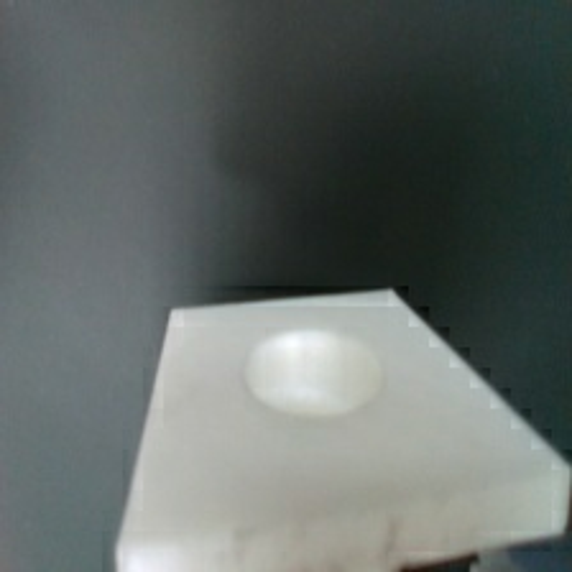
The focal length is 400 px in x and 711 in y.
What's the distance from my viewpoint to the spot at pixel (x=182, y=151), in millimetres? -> approx. 112 mm
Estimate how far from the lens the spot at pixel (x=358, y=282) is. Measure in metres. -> approx. 0.129 m
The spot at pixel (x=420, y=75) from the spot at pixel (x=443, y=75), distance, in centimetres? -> approx. 0.7 cm
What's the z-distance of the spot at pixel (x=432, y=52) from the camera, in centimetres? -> approx. 11.2 cm
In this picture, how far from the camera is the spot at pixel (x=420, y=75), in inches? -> approx. 4.5 in
